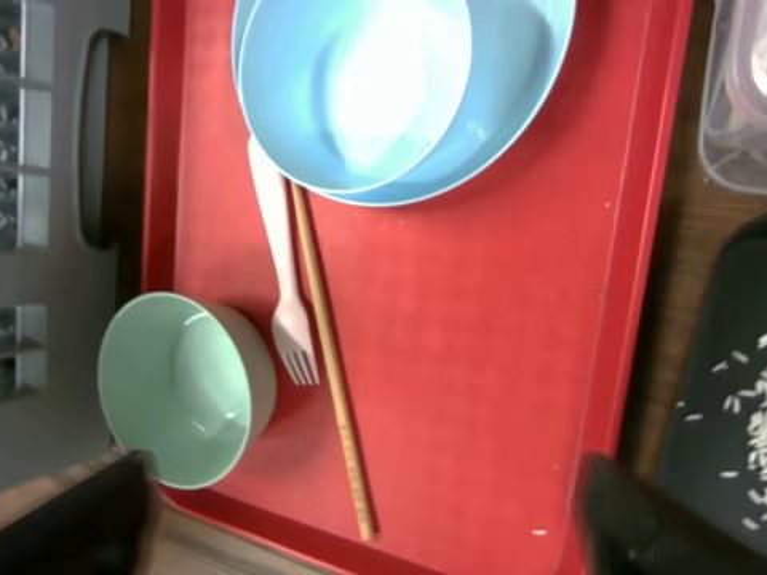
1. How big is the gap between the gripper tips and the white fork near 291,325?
~0.222 meters
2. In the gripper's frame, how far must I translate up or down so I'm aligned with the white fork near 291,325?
0.080 meters down
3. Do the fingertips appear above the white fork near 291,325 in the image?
no
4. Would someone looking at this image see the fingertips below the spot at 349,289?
yes
